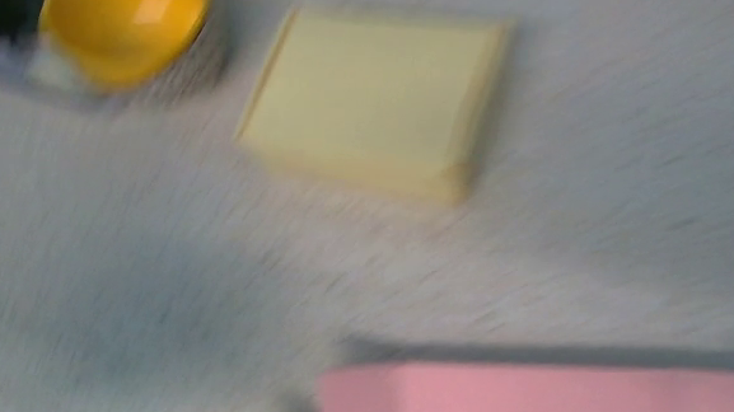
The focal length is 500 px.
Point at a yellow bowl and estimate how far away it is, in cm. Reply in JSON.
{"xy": [121, 19], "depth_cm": 37.0}
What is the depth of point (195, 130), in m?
0.394
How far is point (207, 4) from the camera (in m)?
0.342
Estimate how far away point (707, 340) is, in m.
0.255
